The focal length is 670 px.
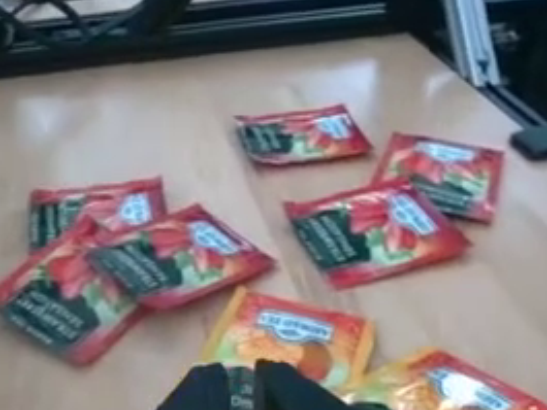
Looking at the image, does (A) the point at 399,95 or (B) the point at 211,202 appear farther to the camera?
(A) the point at 399,95

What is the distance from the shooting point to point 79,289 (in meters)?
0.30

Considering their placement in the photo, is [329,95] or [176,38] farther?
[176,38]

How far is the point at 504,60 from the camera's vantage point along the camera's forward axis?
647 mm

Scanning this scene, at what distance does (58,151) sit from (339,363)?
0.24 m

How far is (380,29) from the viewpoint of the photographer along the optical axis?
59.1cm

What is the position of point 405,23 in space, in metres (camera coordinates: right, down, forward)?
(0.106, -0.149, 0.592)

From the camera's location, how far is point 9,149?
1.389 ft

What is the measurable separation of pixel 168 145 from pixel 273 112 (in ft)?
0.27

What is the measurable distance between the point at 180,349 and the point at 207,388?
19.7cm

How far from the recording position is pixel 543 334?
30.0 cm

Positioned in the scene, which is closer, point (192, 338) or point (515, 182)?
point (192, 338)

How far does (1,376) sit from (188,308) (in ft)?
0.29

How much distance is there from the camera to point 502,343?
0.968 feet

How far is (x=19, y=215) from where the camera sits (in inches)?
14.20

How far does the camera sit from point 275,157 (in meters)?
0.41

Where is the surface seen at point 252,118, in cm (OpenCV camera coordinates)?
(-1.6, -5.7, 45.8)

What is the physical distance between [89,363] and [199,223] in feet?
0.34

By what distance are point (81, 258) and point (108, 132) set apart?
14.4 cm

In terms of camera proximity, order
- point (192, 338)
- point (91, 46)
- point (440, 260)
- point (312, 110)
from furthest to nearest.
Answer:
point (91, 46), point (312, 110), point (440, 260), point (192, 338)

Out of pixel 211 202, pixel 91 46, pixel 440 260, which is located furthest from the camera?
pixel 91 46

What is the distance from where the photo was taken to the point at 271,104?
0.48 m

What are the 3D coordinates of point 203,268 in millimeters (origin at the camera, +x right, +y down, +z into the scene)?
(-34, 30, 316)
